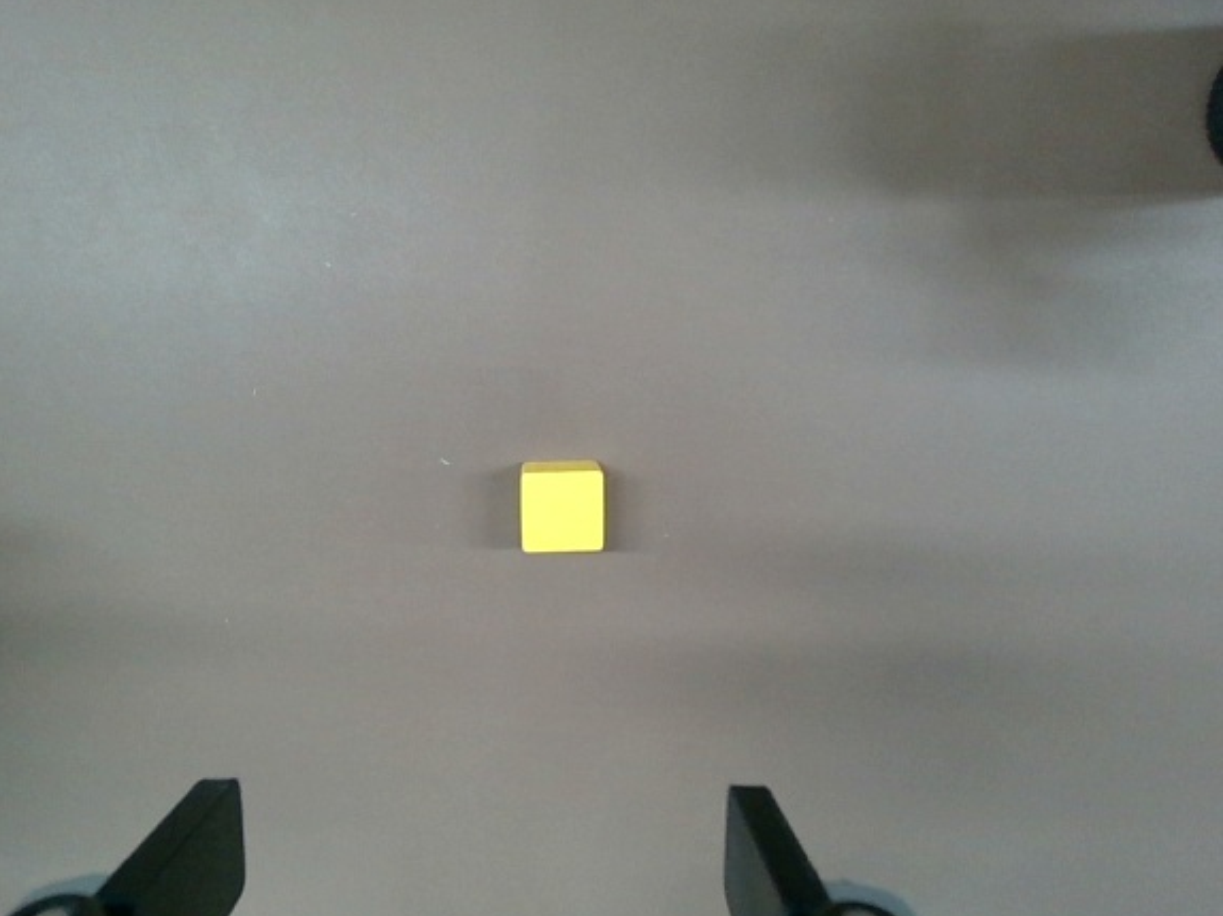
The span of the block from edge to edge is 5.4 cm.
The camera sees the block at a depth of 49.8 cm.
